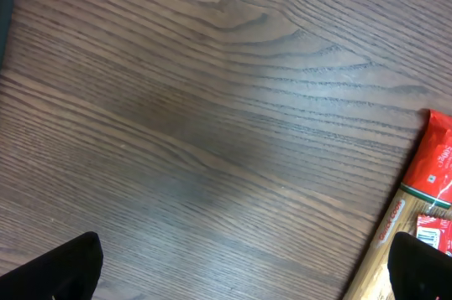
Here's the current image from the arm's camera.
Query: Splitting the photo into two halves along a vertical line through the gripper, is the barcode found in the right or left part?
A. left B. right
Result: B
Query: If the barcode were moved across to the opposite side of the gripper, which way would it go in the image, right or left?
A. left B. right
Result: A
